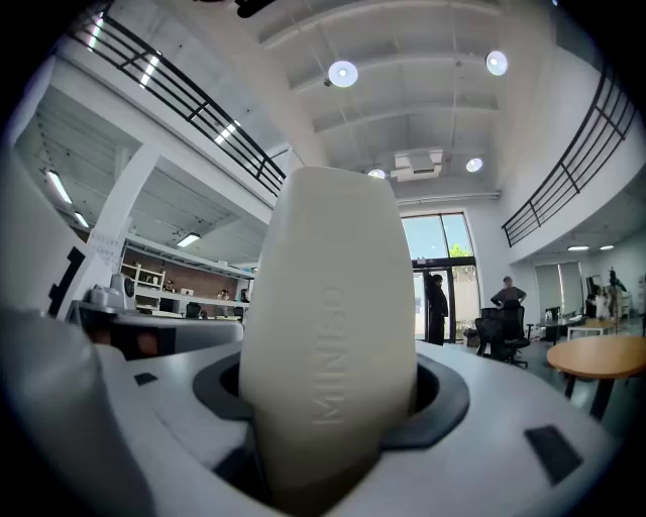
[request] distance from camera to the surface at (415, 250)?
[reply] 4.94 m from the camera.
[request] The surface at (417, 159) from the surface at (444, 260), distance?
[reply] 3.31 m
[request] I wonder if the surface at (430, 229) is further away from the camera than the surface at (273, 141).
[reply] Yep.
[request] Tell me by how much the surface at (354, 141) is farther from the camera than the surface at (417, 159).
[reply] 0.62 m behind.
[request] Distance, the surface at (415, 250) to the surface at (424, 320)?
[reply] Around 2.39 m.
[request] From the camera, how far is the surface at (444, 260)?
[reply] Estimated at 4.38 m.
[request] Is the separation between the surface at (424, 320) and the camera under 2 m?
[reply] Nope.
[request] If you stretched a string from the surface at (354, 141) straight to the surface at (430, 229), how long would it be?
[reply] roughly 4.02 m
